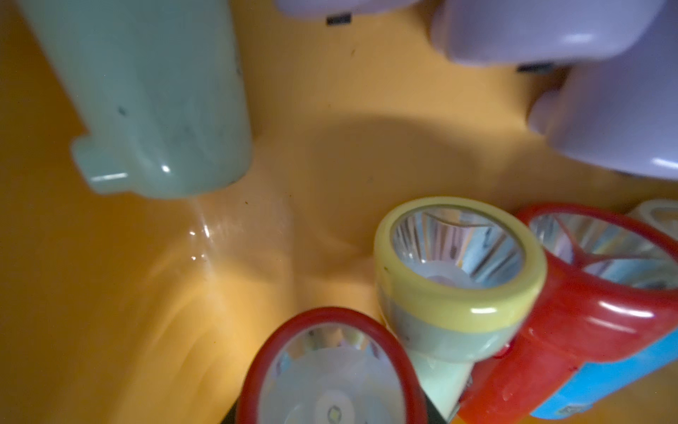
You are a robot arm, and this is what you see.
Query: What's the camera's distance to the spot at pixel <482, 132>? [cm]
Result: 7.9 centimetres
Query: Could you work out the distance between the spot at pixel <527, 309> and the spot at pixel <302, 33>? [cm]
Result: 9.1 centimetres
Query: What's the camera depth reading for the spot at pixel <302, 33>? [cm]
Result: 6.5 centimetres
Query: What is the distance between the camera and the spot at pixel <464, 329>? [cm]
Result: 5.9 centimetres
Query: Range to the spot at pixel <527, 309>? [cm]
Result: 6.0 centimetres
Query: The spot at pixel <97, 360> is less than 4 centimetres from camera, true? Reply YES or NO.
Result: NO
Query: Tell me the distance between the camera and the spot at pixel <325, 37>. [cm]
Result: 6.6 centimetres
